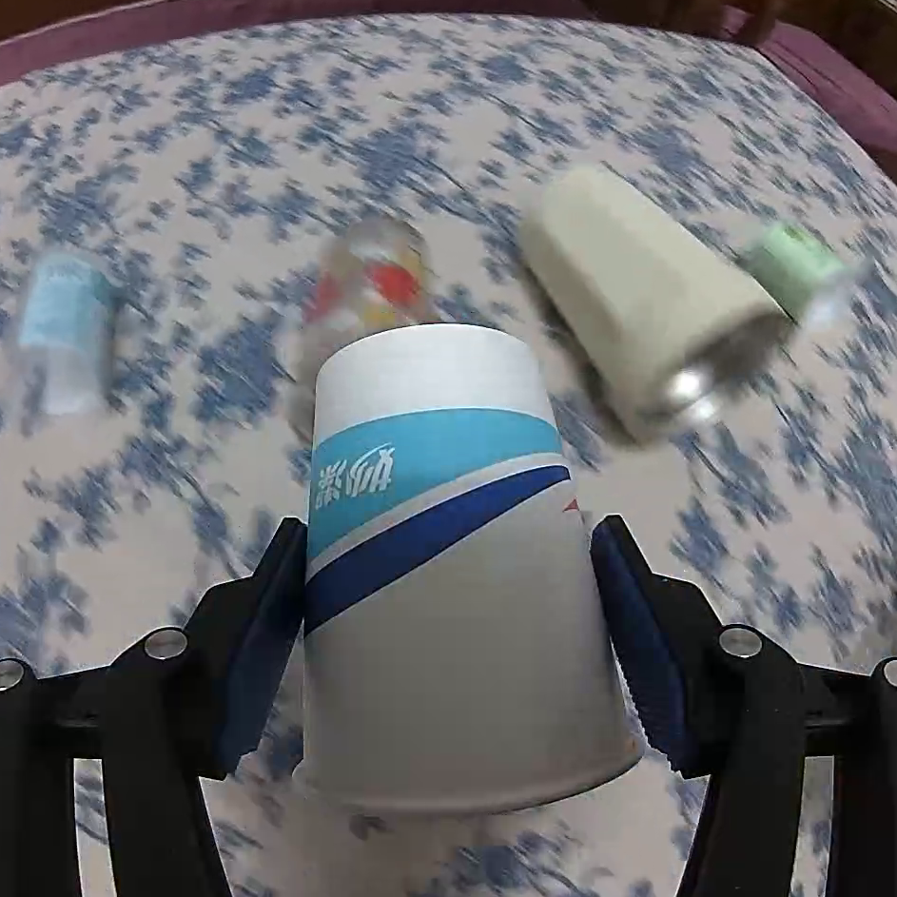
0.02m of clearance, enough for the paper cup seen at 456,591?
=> No
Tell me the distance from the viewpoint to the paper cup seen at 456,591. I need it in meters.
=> Approx. 0.09m
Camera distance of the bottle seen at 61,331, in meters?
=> Approx. 0.23m
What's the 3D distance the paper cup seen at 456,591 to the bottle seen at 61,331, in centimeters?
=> Approx. 23cm
